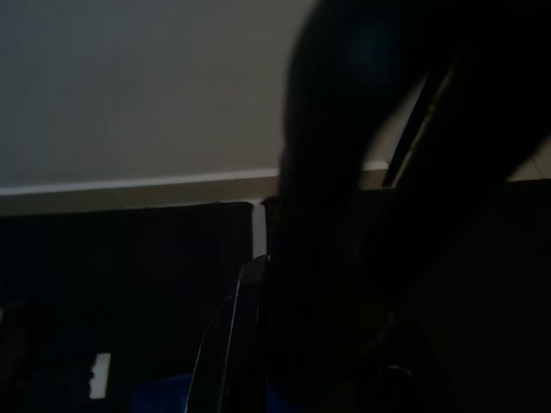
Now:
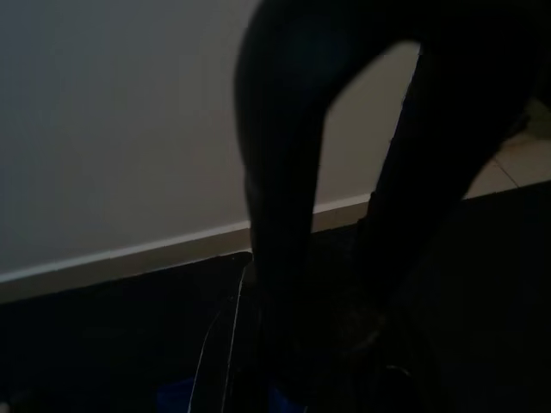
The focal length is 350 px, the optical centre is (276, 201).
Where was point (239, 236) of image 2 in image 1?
[243, 185]
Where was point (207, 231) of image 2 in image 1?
[209, 176]
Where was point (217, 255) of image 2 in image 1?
[217, 202]
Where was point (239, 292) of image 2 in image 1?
on the gripper
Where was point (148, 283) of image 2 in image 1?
[146, 218]
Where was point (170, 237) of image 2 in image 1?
[171, 176]
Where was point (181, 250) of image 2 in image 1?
[181, 191]
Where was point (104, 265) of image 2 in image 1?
[105, 194]
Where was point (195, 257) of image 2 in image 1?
[194, 200]
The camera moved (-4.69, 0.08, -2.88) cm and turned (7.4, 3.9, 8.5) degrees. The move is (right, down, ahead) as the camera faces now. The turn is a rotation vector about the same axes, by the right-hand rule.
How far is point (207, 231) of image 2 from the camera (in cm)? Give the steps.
In image 1: (209, 176)
Lens distortion: small
Corrected for the turn = (209, 176) rotated by (-7.4, -3.9, -8.5) degrees = (184, 233)
Parallax in x = 184 − 207 = -23 px
Pixels from centre = 184 − 276 = -92 px
Depth = (focal length × move right − pixels from centre × move ahead) ÷ parallax = (350 × (-4.69) − (-92) × (-2.88)) ÷ (-23) = (-1641.5 − 264.96) ÷ (-23) = -1906.46 ÷ (-23) = 82.9 cm
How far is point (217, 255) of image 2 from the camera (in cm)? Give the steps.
In image 1: (217, 202)
Lens distortion: small
Corrected for the turn = (217, 202) rotated by (-7.4, -3.9, -8.5) degrees = (196, 258)
Parallax in x = 196 − 217 = -21 px
Pixels from centre = 196 − 276 = -80 px
Depth = (focal length × move right − pixels from centre × move ahead) ÷ parallax = (350 × (-4.69) − (-80) × (-2.88)) ÷ (-21) = (-1641.5 − 230.4) ÷ (-21) = -1871.9 ÷ (-21) = 89.1 cm
